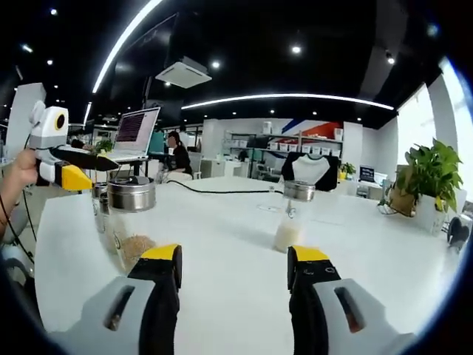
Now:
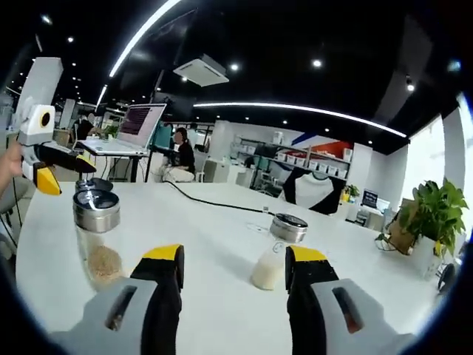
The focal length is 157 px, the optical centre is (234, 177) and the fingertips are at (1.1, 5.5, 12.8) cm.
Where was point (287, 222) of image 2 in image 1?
[296, 183]
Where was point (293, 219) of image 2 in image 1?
[301, 182]
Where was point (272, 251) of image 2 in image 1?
[287, 218]
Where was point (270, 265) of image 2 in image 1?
[290, 229]
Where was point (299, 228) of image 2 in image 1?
[309, 186]
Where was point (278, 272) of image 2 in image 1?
[299, 234]
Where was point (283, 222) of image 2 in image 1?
[293, 183]
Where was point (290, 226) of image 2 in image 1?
[300, 186]
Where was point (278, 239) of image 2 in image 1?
[291, 202]
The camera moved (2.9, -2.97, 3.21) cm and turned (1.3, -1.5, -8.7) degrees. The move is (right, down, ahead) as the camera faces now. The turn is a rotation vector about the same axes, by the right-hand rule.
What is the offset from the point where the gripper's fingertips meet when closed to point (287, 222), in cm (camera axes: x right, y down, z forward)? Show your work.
Same point in image 1: (296, 183)
Lens distortion: small
With the camera's turn undone = (296, 183) rotated by (-1.3, 1.5, 8.7) degrees = (299, 196)
Shift in y = 196 - 222 = -26 px
Pixels from centre = 196 - 177 = 19 px
Depth = (focal length · move down - pixels from centre · move ahead) / shift = (157 · (-2.97) - 19 · 3.21) / (-26) = (-466.29 - 60.99) / (-26) = -527.28 / (-26) = 20.3 cm
Right of the camera ≈ 7.3 cm
Down from the camera ≈ 6.3 cm
From the fingertips = (right, down, depth) - fingertips = (7.3, 6.3, 20.3) - (1.1, 5.5, 12.8) = (6.2, 0.8, 7.5) cm
If I closed now, would that point be between the fingertips? no
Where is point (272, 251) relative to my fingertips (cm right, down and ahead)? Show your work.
Same point in image 1: (287, 218)
Lens distortion: too large to triangulate
Depth ≈ 20.2 cm
Right of the camera ≈ 5.4 cm
Down from the camera ≈ 10.7 cm
From the fingertips = (right, down, depth) - fingertips = (5.4, 10.7, 20.2) - (1.1, 5.5, 12.8) = (4.3, 5.2, 7.4) cm
If I closed now, would that point be between the fingertips? no
